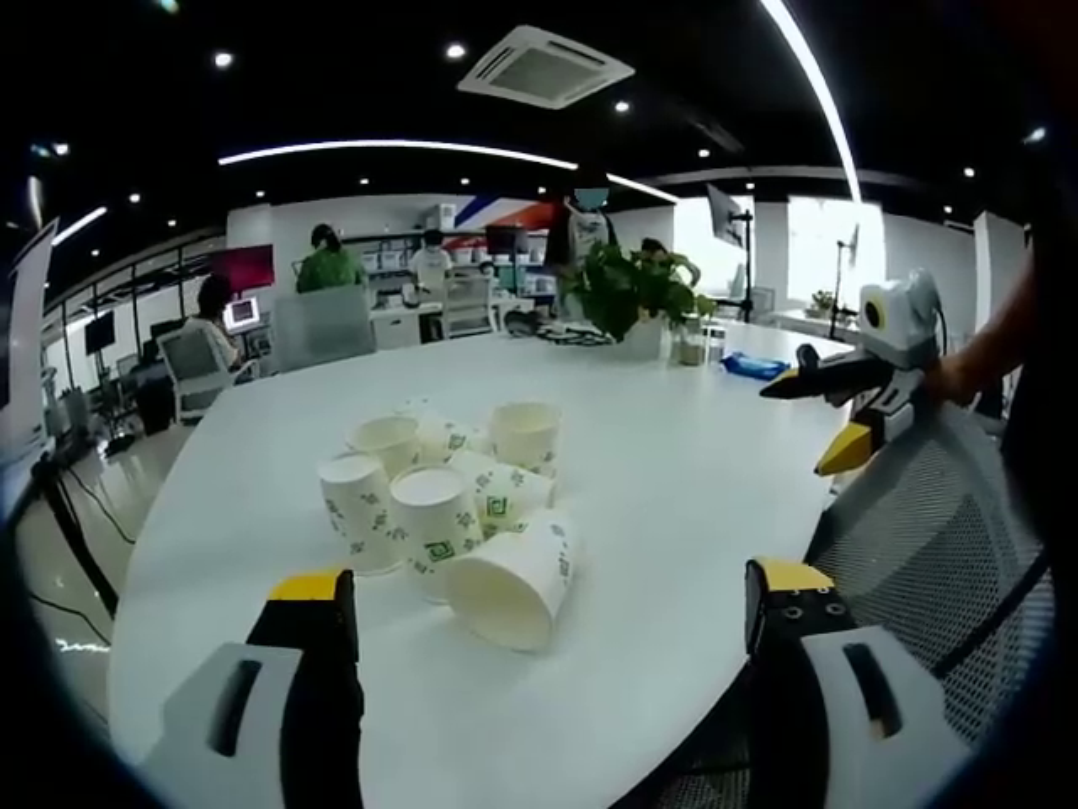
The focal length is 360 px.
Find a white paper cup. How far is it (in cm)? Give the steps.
Location: (522, 425)
Edge pixels: (491, 434), (557, 441)
Span in pixels = sqrt((557 - 491)**2 + (441 - 434)**2) = 66 px
Physical span ~ 5.7 cm
Distance from the camera = focal length * physical span / span in pixels = 360 * 5.7 / 66 = 31.1 cm
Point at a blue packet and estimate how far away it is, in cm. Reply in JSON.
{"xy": [738, 363], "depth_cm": 75.7}
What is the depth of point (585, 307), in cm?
92.8
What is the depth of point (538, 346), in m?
1.08
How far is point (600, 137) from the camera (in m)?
3.64
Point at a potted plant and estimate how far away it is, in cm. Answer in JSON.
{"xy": [634, 294], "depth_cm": 80.4}
